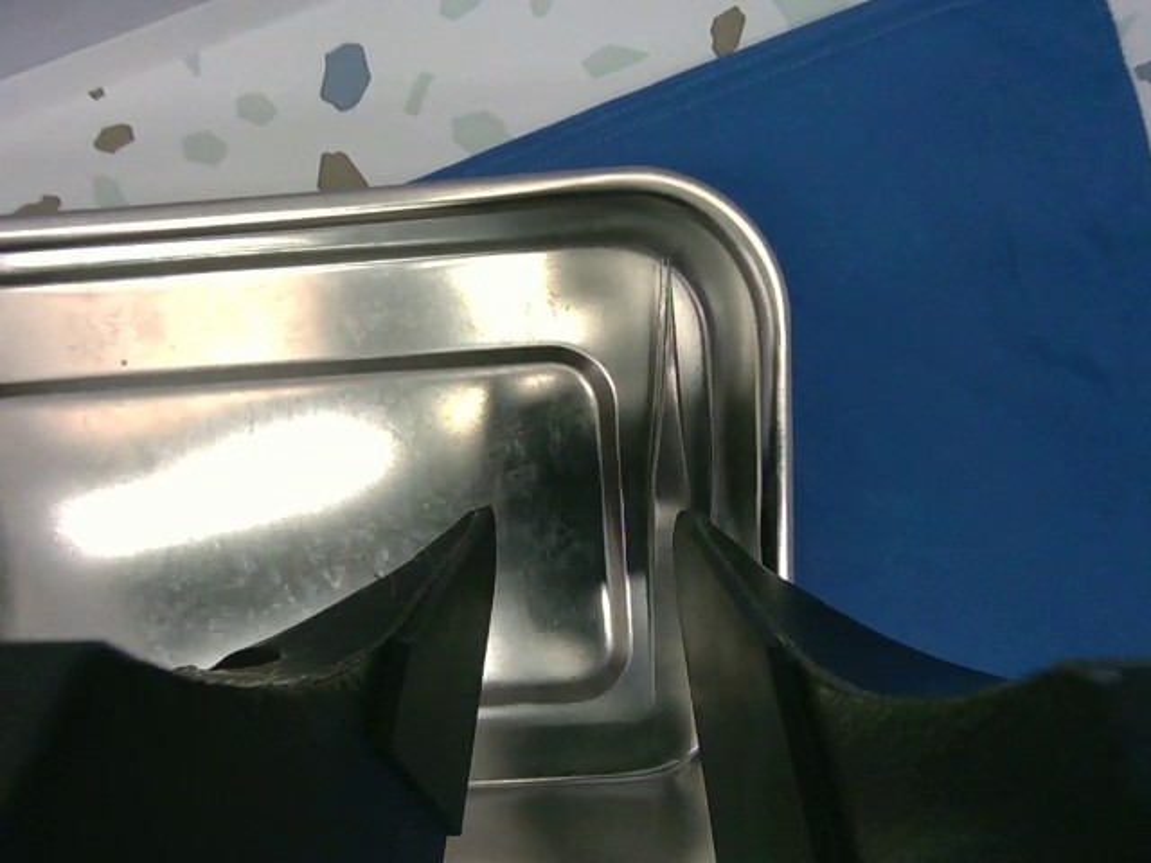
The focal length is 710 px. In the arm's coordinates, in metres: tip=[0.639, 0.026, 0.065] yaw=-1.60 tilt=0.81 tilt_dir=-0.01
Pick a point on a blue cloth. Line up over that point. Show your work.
Blue cloth: pixel (937, 160)
Going straight down, the gripper lands at: (587, 503)
Gap right in the picture ≈ 0.085 m
Gap up in the picture ≈ 0.085 m
Picture right, in the arm's axes = (cos(yaw), sin(yaw)) = (cos(-1.60), sin(-1.60)) = (-0.029, -1.000)
Picture up, in the arm's axes = (-sin(yaw), cos(yaw)) = (1.000, -0.029)
Move = gap right * picture right + gap up * picture up = 0.085 * (-0.029, -1.000) + 0.085 * (1.000, -0.029) = (0.083, -0.087) m
Goal = tip + move = (0.639, 0.026) + (0.083, -0.087) = (0.722, -0.061) m
Length of the move = sqrt(0.083^2 + (-0.087)^2) = 0.120 m
Lined up before moving (within 0.02 m)? 0.120 >= 0.02, so no
